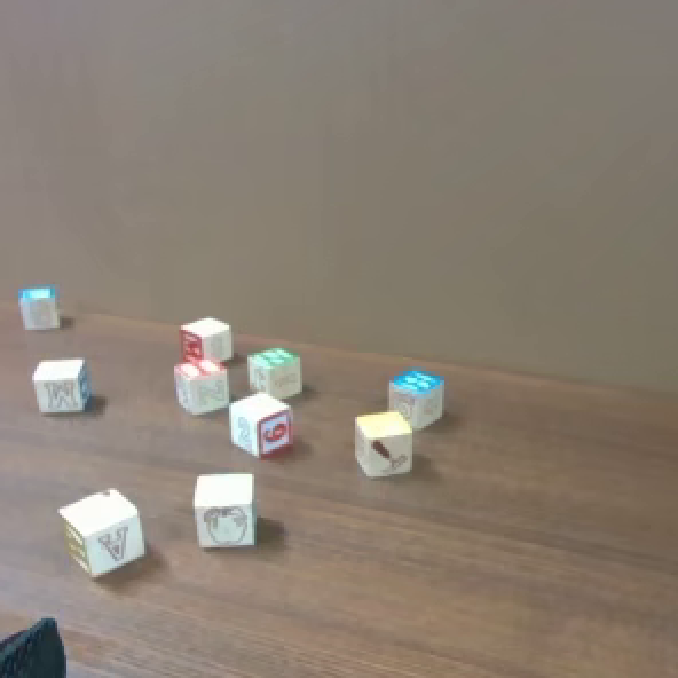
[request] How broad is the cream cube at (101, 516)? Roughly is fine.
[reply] 0.04m.
